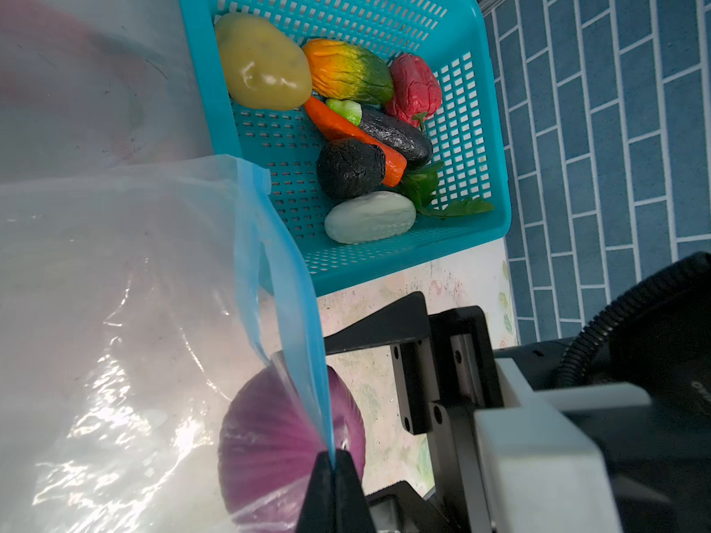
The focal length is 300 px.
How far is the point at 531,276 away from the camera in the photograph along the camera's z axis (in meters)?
0.677

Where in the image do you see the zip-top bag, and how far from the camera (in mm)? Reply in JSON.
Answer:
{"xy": [77, 323], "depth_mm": 199}

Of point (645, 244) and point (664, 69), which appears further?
point (645, 244)

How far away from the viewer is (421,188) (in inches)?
16.41

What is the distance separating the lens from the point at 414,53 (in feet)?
1.334

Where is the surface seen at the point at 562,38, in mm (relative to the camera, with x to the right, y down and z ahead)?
(352, -363, 576)

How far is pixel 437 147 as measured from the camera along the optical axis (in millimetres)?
434

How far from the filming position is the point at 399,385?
0.541 ft

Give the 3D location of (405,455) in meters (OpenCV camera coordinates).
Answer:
(0.068, 0.246, 0.403)

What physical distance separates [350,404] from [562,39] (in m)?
0.709

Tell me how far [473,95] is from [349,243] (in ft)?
0.791

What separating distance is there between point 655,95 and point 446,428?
25.07 inches

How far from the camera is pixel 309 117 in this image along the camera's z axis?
0.338m

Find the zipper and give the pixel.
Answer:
(285, 258)

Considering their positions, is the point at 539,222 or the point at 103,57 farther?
the point at 539,222

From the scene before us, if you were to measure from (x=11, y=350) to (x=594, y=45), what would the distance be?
81.3 cm

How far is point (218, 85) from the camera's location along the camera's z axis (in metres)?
0.182

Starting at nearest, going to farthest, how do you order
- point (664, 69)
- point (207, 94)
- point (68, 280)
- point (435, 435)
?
point (435, 435)
point (207, 94)
point (68, 280)
point (664, 69)

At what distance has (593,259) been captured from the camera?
0.593m

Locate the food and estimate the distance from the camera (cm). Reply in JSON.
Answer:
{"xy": [397, 136], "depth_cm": 37.2}

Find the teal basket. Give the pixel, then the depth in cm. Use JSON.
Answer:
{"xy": [401, 258], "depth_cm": 27.6}
